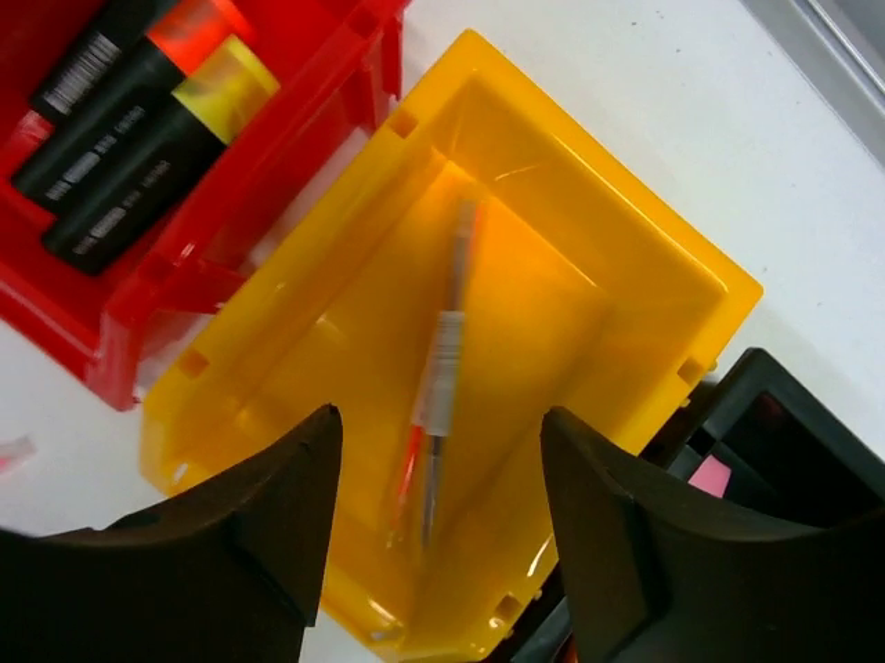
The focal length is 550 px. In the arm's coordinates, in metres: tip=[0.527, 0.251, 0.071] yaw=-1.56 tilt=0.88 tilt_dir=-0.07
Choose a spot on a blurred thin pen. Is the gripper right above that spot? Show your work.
Blurred thin pen: pixel (443, 366)
Going straight down, the gripper lands at: (425, 394)
Error right in the picture ≈ 0.007 m
Error up in the picture ≈ 0.012 m
Picture right, in the arm's axes = (cos(yaw), sin(yaw)) = (cos(-1.56), sin(-1.56)) = (0.011, -1.000)
Picture up, in the arm's axes = (-sin(yaw), cos(yaw)) = (1.000, 0.011)
Move = error right * picture right + error up * picture up = 0.007 * (0.011, -1.000) + 0.012 * (1.000, 0.011) = (0.012, -0.007) m
New position = tip + move = (0.527, 0.251) + (0.012, -0.007) = (0.539, 0.244) m
Distance to move = sqrt(0.012^2 + (-0.007)^2) = 0.014 m
Lined up (within 0.02 m)? 0.014 < 0.02, so yes
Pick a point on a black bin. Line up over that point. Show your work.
Black bin: pixel (788, 428)
Going straight down, the gripper lands at: (425, 394)
Error right in the picture ≈ 0.115 m
Error up in the picture ≈ -0.007 m
Picture right, in the arm's axes = (cos(yaw), sin(yaw)) = (cos(-1.56), sin(-1.56)) = (0.011, -1.000)
Picture up, in the arm's axes = (-sin(yaw), cos(yaw)) = (1.000, 0.011)
Move = error right * picture right + error up * picture up = 0.115 * (0.011, -1.000) + (-0.007) * (1.000, 0.011) = (-0.006, -0.115) m
New position = tip + move = (0.527, 0.251) + (-0.006, -0.115) = (0.521, 0.136) m
Distance to move = sqrt((-0.006)^2 + (-0.115)^2) = 0.115 m
Lined up to begin with (within 0.02 m)? 0.115 >= 0.02, so no
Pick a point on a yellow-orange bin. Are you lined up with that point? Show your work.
Yellow-orange bin: pixel (650, 263)
Going straight down, the gripper lands at: (425, 394)
Error right in the picture ≈ 0.072 m
Error up in the picture ≈ 0.047 m
Picture right, in the arm's axes = (cos(yaw), sin(yaw)) = (cos(-1.56), sin(-1.56)) = (0.011, -1.000)
Picture up, in the arm's axes = (-sin(yaw), cos(yaw)) = (1.000, 0.011)
Move = error right * picture right + error up * picture up = 0.072 * (0.011, -1.000) + 0.047 * (1.000, 0.011) = (0.048, -0.071) m
New position = tip + move = (0.527, 0.251) + (0.048, -0.071) = (0.575, 0.180) m
Distance to move = sqrt(0.048^2 + (-0.071)^2) = 0.086 m
Lined up (within 0.02 m)? 0.086 >= 0.02, so no
